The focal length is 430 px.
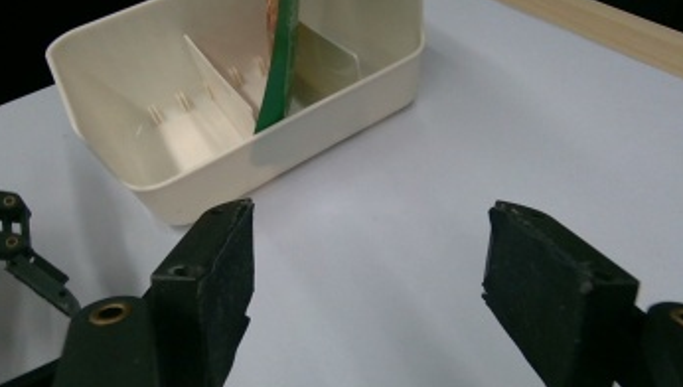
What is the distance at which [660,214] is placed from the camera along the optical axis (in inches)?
9.84

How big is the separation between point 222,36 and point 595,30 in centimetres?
35.6

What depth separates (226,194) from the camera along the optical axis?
0.284 metres

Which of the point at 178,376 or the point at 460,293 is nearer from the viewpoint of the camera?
the point at 178,376

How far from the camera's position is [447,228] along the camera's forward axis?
263 mm

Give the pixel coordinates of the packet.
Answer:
(277, 44)

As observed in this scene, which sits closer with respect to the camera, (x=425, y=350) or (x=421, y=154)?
(x=425, y=350)

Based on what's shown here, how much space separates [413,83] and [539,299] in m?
0.262

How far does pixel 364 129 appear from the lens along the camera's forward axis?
0.331 meters

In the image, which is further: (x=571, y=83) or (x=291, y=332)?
(x=571, y=83)

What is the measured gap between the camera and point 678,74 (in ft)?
1.212

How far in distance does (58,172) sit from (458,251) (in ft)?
1.048

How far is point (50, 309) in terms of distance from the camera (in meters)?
0.261

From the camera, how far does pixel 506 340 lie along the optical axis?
0.214 m

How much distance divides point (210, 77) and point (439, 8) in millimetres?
247

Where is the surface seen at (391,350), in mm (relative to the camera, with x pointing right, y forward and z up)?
(25, 218, -80)

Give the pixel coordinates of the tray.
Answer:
(156, 172)

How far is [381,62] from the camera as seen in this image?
36.9 cm

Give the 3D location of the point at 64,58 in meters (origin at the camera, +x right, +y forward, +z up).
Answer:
(-0.191, 0.289, 0.093)
